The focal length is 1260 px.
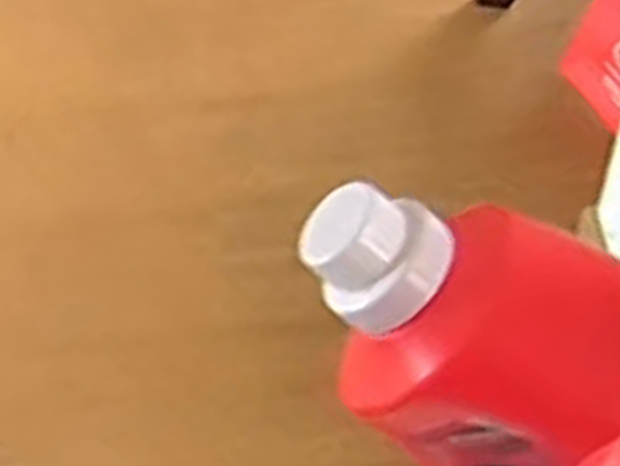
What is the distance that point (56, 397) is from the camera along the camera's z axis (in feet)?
5.36

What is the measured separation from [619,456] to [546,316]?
0.376 feet

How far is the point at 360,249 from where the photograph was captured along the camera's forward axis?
0.61 metres

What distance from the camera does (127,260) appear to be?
5.528 feet

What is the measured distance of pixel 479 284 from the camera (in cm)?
64.0

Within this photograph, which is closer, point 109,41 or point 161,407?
point 161,407

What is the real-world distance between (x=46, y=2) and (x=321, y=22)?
46.7 centimetres

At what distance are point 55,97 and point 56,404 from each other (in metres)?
0.45

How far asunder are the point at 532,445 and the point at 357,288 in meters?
0.12

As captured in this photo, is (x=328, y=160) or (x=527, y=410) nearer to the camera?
(x=527, y=410)

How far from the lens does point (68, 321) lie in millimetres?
1669

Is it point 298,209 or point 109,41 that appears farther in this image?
point 109,41

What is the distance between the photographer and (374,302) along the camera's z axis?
2.028 ft

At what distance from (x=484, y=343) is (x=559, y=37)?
1.18m

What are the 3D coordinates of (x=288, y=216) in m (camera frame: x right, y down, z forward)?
(-0.028, -0.021, 1.681)

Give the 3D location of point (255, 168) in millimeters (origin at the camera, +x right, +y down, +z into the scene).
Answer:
(-72, -84, 1711)

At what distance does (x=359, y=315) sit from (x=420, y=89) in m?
1.15

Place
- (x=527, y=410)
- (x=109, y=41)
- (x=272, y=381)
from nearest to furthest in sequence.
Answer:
1. (x=527, y=410)
2. (x=272, y=381)
3. (x=109, y=41)

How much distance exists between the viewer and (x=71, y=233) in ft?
5.63

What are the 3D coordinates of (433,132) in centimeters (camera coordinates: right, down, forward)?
(16.9, -13.6, 174.0)

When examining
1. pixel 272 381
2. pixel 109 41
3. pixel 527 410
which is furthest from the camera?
pixel 109 41

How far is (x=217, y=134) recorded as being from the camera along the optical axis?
174.8 cm

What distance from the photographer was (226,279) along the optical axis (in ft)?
5.40
